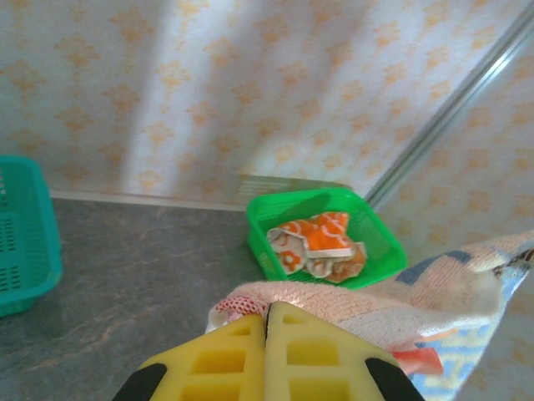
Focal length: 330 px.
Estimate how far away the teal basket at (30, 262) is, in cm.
53.1
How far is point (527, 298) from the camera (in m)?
0.624
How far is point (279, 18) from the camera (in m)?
0.537
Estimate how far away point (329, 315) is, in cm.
10.3
